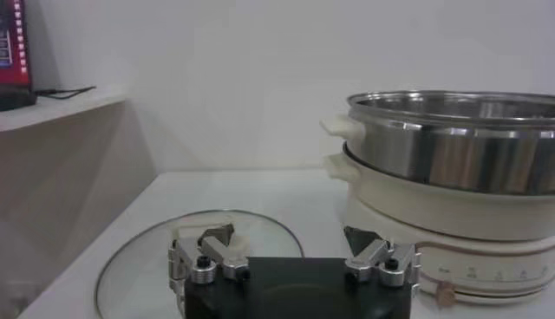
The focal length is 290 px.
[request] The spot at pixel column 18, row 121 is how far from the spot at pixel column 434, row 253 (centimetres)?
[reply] 58.9 centimetres
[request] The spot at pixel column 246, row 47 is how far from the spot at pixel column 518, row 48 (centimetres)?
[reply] 65.3 centimetres
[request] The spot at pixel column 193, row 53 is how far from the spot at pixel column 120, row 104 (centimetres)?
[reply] 22.7 centimetres
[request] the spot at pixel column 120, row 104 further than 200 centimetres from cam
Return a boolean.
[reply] false
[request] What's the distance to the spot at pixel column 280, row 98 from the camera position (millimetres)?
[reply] 707 millimetres
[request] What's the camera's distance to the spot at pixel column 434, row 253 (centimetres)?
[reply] 33.6 centimetres
